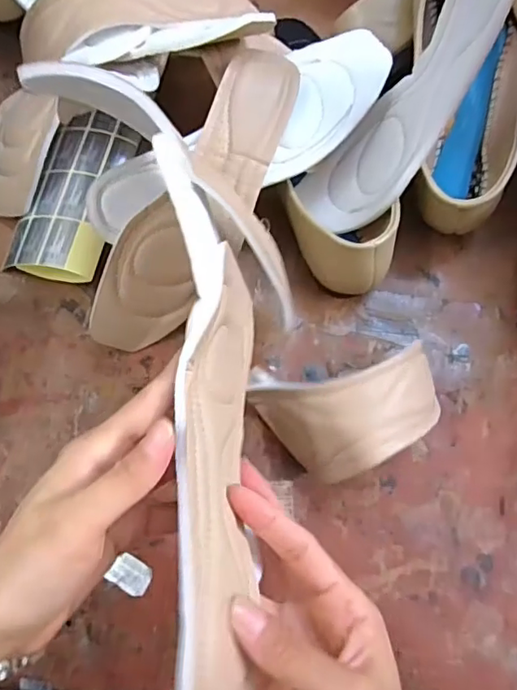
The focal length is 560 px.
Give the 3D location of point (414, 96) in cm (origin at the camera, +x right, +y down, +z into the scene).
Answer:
(10.8, -17.1, 38.3)

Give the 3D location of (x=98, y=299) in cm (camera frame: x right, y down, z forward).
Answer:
(-11.0, -3.1, 37.8)

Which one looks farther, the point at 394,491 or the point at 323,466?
the point at 394,491

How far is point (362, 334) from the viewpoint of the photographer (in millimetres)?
426

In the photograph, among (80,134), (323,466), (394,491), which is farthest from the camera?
(80,134)

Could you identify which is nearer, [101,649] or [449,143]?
[101,649]

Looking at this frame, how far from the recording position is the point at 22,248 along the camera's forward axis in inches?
16.17

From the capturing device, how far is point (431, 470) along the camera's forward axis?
1.318 ft

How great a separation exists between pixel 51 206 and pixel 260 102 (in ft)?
0.572

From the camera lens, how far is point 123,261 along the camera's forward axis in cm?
37.6

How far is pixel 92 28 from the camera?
1.306 feet

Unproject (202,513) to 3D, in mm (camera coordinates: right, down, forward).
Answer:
(-24, 73, 245)

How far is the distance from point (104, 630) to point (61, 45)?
1.349 feet

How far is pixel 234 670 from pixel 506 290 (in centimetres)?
33.7

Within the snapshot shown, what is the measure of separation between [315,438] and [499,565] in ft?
0.520

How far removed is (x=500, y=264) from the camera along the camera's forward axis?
0.447 m

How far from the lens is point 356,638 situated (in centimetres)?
25.0

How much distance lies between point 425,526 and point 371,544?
40mm

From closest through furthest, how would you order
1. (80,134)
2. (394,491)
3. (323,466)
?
(323,466), (394,491), (80,134)

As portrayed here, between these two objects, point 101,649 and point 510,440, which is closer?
point 101,649

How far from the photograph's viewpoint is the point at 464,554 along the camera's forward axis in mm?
389

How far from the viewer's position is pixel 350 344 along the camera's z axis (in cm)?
42.4

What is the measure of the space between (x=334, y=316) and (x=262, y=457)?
0.120m
